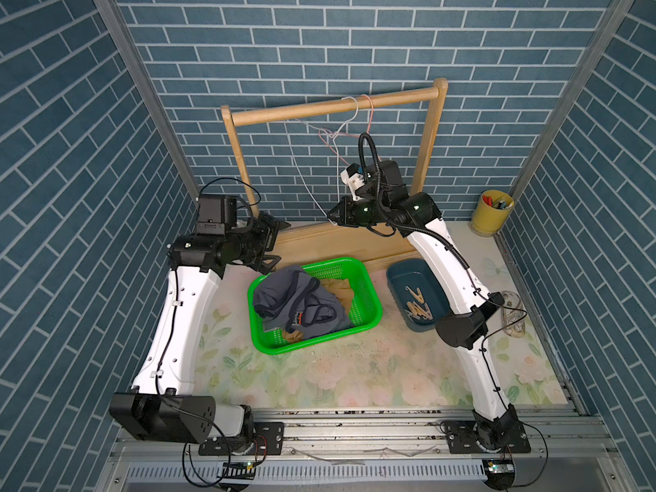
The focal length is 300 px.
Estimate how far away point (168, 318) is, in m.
0.428
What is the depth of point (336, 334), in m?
0.836
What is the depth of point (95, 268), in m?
0.684
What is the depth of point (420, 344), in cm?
91.9
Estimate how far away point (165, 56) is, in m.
0.798
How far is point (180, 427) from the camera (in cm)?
38.9
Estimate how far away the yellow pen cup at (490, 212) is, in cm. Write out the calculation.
Physical size ≈ 12.1 cm
Endpoints: (475, 205), (505, 220)
Apparent size = √((505 - 475)² + (220 - 205)²) = 34 px
Depth = focal length × physical size / apparent size = 300 × 12.1 / 34 = 106.8 cm
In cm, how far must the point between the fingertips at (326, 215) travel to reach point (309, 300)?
25.8
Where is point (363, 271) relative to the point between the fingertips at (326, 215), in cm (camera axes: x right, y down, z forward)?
10.9, 15.9, 20.9
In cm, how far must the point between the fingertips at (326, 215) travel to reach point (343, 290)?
31.2
